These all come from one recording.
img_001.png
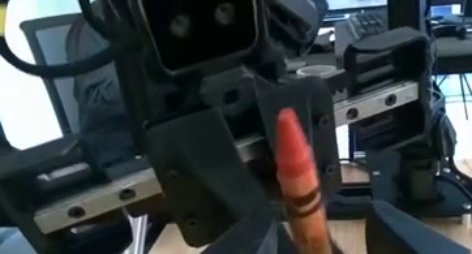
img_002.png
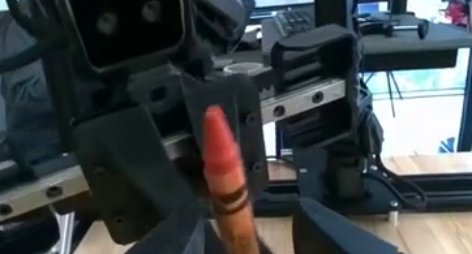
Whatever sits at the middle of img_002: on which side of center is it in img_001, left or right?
Right.

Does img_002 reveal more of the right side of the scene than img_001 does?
Yes.

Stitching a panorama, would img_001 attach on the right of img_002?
No.

